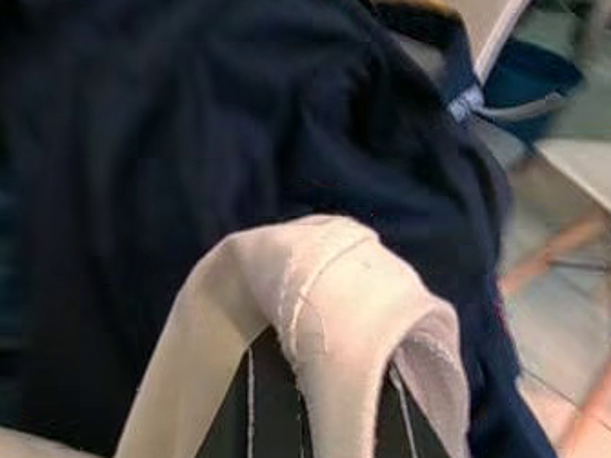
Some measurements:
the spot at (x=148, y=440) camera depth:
11.2 cm.
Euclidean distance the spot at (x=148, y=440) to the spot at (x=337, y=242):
4.5 cm.
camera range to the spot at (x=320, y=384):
8.0 cm.
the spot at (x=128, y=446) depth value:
11.4 cm.
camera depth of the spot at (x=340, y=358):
8.2 cm.
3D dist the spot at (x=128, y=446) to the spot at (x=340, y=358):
4.9 cm.
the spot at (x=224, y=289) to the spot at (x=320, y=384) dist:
2.9 cm.
